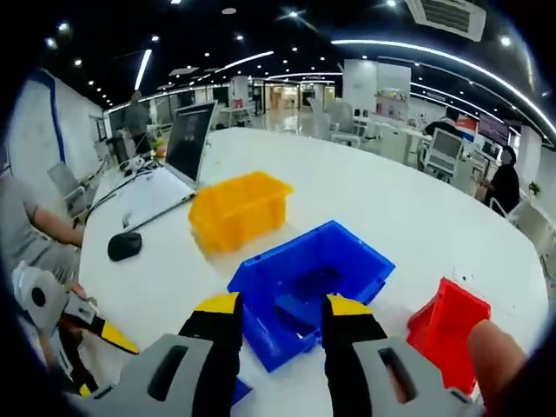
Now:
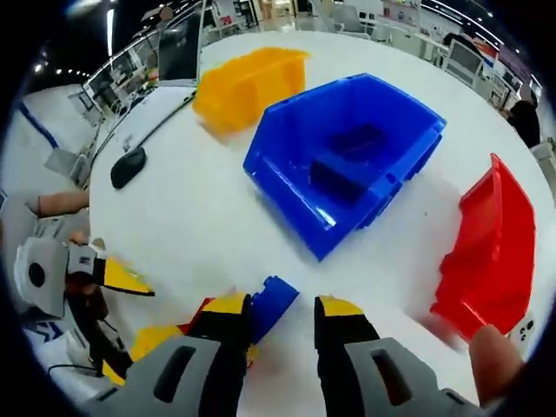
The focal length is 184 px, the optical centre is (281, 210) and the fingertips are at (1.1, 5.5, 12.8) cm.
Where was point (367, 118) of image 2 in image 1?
[329, 260]
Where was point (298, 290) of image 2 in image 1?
[252, 385]
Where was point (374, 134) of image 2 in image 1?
[333, 274]
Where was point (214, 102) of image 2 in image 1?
[206, 223]
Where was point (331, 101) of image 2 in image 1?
[298, 252]
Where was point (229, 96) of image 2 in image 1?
[220, 224]
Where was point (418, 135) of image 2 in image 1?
[368, 279]
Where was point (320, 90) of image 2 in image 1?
[289, 245]
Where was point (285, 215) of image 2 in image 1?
[248, 339]
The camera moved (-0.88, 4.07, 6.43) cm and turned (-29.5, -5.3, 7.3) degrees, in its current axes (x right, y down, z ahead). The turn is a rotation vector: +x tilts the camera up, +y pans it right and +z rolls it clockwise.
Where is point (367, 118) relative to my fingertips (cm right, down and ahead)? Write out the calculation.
Match in image 1: (329, 260)
Lens distortion: too large to triangulate
Depth by eye ≈ 18.0 cm
Right of the camera ≈ 10.0 cm
Down from the camera ≈ -10.8 cm
Offset = (right, down, depth) − fingertips = (10.0, -10.8, 18.0) − (1.1, 5.5, 12.8) = (8.9, -16.3, 5.2) cm
Between the fingers? no
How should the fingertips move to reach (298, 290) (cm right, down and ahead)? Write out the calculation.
Match in image 1: (252, 385)
Lens distortion: too large to triangulate
Depth by eye ≈ 14.5 cm
Right of the camera ≈ 1.4 cm
Down from the camera ≈ 6.8 cm
Offset = (right, down, depth) − fingertips = (1.4, 6.8, 14.5) − (1.1, 5.5, 12.8) = (0.3, 1.3, 1.7) cm
Between the fingers? no
